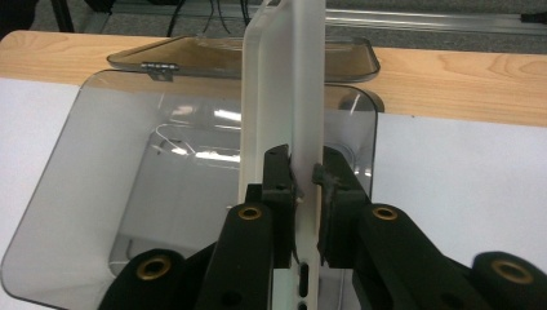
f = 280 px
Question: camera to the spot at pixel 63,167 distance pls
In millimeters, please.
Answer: 216 mm

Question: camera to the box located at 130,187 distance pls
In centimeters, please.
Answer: 29.8 cm

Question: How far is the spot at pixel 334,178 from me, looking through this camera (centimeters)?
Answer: 8.3 cm

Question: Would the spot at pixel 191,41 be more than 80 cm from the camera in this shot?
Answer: No

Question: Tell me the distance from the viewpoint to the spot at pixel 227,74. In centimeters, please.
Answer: 21.4 cm

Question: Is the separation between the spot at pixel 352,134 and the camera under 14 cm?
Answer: No

